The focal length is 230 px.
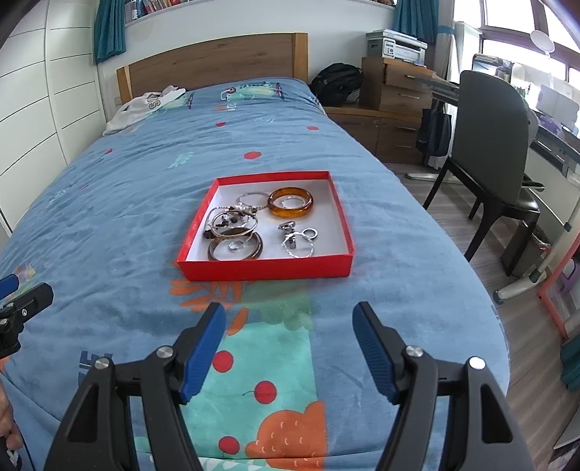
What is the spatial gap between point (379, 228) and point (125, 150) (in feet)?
2.993

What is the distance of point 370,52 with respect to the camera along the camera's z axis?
4.353 ft

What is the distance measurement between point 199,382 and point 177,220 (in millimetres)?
329

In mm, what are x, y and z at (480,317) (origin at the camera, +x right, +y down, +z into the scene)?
(236, 98, 203)

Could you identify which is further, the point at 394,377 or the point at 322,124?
the point at 322,124

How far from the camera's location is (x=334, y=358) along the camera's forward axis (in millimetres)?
191

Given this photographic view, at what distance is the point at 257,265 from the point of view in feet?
0.813

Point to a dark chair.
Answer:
(490,148)

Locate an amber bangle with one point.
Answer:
(290, 203)

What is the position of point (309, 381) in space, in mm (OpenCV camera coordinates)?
(18, 129, 177)

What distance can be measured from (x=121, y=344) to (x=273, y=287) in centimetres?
19.8

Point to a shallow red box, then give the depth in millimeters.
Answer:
(266, 271), 254 millimeters

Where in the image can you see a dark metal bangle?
(235, 248)

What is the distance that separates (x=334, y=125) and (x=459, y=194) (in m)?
1.203

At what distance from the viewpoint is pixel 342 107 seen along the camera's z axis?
1.410 meters

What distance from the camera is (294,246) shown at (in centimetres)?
30.4

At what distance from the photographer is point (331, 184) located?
365mm

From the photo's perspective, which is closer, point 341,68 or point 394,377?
point 394,377

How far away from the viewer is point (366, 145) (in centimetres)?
157.8

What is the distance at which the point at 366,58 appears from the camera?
4.435 feet

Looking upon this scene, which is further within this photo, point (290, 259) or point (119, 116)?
point (119, 116)
